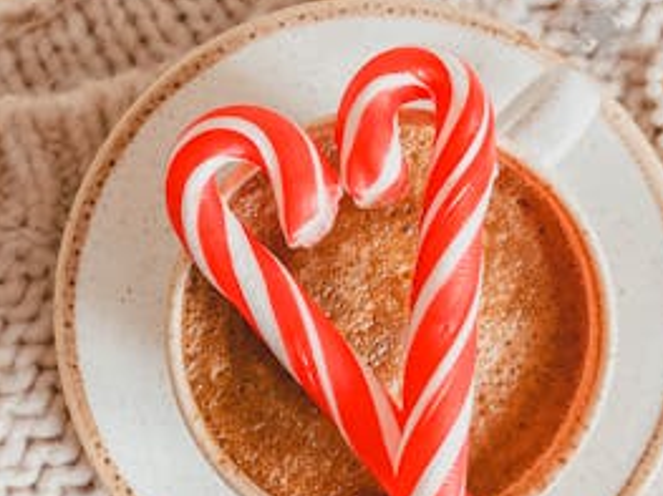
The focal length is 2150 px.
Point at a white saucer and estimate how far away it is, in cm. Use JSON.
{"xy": [308, 89], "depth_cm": 53.0}
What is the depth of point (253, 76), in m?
0.532
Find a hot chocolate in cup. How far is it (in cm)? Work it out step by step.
Pixel: (376, 310)
Opposite edges: (200, 441), (588, 245)
Size in pixels = sqrt((588 - 200)^2 + (441 - 245)^2) = 435 px
Physical size ≈ 10.4 cm
Depth = focal length * physical size / size in pixels = 2150 * 10.4 / 435 = 51.4 cm
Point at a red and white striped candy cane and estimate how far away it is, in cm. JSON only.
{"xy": [427, 431], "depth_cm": 46.5}
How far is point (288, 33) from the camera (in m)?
0.535
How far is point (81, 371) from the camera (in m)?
0.528
